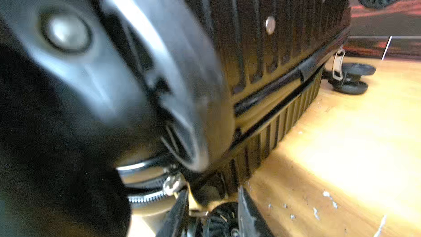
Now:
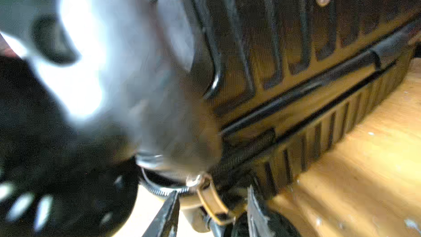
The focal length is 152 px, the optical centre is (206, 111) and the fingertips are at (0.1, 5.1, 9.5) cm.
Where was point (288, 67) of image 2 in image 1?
[249, 77]
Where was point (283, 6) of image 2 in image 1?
[245, 29]
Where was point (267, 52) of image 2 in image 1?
[236, 64]
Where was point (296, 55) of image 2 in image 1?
[254, 68]
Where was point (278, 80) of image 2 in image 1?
[243, 87]
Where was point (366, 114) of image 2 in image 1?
[297, 118]
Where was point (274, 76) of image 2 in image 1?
[239, 84]
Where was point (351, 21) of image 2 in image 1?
[286, 46]
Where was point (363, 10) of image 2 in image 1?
[292, 39]
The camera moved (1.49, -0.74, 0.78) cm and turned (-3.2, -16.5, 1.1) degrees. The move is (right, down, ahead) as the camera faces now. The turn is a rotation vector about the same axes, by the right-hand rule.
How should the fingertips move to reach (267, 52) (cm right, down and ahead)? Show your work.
Same point in image 1: (236, 64)
Lens distortion: small
Corrected for the turn = (236, 64) rotated by (3.2, 16.5, -1.1) degrees = (286, 48)
Disparity in x = 286 - 267 = 19 px
Pixels from centre = 286 - 206 = 80 px
Depth = (focal length * move right - pixels from centre * move ahead) / disparity = (152 * 1.49 - 80 * 0.78) / 19 = (226.48 - 62.4) / 19 = 164.08 / 19 = 8.6 cm
Right of the camera ~ 3.5 cm
Down from the camera ~ -3.1 cm
Offset = (right, down, depth) - fingertips = (3.5, -3.1, 8.6) - (0.1, 5.1, 9.5) = (3.4, -8.2, -0.9) cm
Is that point where the fingertips would close? no
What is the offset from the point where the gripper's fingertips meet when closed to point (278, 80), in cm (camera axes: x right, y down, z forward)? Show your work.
Same point in image 1: (243, 87)
Lens distortion: small
Corrected for the turn = (243, 87) rotated by (3.2, 16.5, -1.1) degrees = (295, 73)
Disparity in x = 295 - 278 = 17 px
Pixels from centre = 295 - 206 = 89 px
Depth = (focal length * move right - pixels from centre * move ahead) / disparity = (152 * 1.49 - 89 * 0.78) / 17 = (226.48 - 69.42) / 17 = 157.06 / 17 = 9.2 cm
Right of the camera ~ 4.4 cm
Down from the camera ~ -1.7 cm
Offset = (right, down, depth) - fingertips = (4.4, -1.7, 9.2) - (0.1, 5.1, 9.5) = (4.3, -6.8, -0.3) cm
Is that point where the fingertips would close? no
